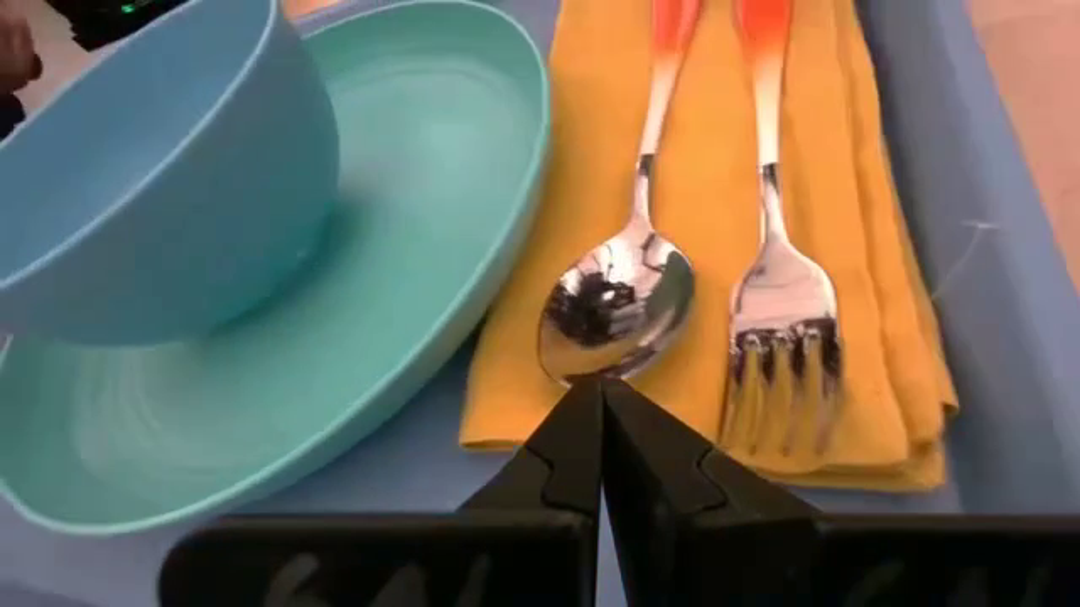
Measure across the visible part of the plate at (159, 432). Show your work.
Physical span ≈ 22.3 cm
Edge pixels: (55, 528), (530, 42)
Span in the image = √((530 − 55)² + (528 − 42)²) = 680 px
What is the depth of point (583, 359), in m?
0.144
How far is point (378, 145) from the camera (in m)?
0.260
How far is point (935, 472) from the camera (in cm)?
10.7
